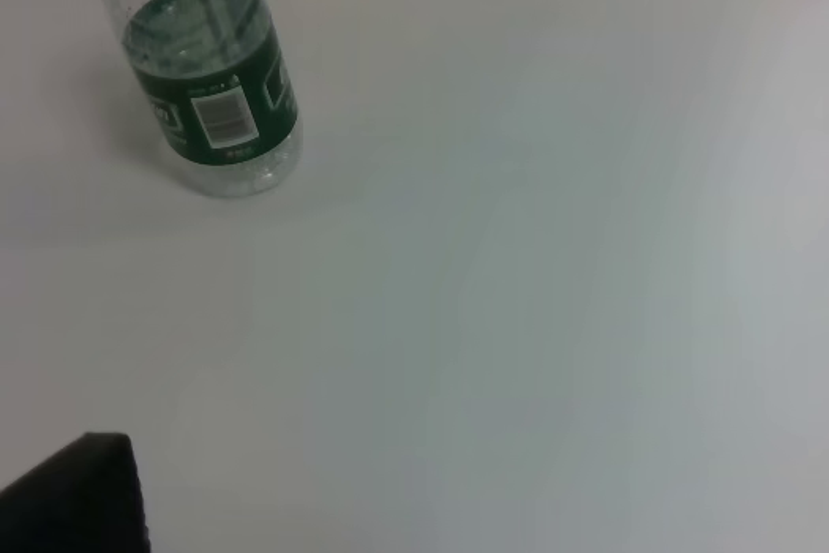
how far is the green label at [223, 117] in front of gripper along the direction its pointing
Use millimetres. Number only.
289
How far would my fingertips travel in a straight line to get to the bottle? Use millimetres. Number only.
299
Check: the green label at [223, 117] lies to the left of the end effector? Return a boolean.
true
